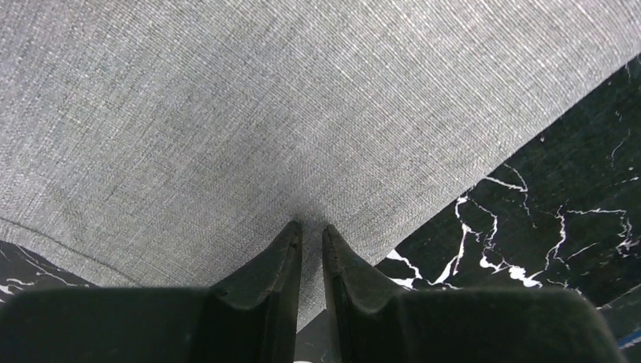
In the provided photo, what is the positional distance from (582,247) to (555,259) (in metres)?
0.015

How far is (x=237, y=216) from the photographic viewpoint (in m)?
0.140

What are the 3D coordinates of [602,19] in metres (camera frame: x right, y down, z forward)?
(0.097, -0.056, 0.118)

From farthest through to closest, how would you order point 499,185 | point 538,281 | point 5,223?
1. point 538,281
2. point 499,185
3. point 5,223

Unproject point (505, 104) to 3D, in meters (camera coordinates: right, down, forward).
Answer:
(0.071, -0.029, 0.130)

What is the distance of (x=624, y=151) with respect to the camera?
157 millimetres

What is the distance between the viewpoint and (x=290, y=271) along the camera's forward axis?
0.097m

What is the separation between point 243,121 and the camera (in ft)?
0.394

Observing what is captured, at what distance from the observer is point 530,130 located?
0.138 m

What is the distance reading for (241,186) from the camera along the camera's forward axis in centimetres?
13.3

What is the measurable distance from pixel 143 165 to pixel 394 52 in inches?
3.82

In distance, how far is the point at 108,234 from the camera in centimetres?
13.4

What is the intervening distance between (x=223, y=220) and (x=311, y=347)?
0.110m

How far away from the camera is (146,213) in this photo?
0.435ft

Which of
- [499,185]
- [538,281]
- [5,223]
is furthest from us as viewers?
[538,281]

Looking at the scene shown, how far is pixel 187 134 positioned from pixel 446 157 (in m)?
0.100

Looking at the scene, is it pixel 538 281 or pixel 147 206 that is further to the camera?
pixel 538 281

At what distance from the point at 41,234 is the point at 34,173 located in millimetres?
27

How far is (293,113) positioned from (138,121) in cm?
5.3

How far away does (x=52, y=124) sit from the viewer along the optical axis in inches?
4.35

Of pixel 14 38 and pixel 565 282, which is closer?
pixel 14 38

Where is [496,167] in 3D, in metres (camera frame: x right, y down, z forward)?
(0.075, -0.006, 0.146)

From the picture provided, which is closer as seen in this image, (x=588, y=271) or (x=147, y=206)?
(x=147, y=206)
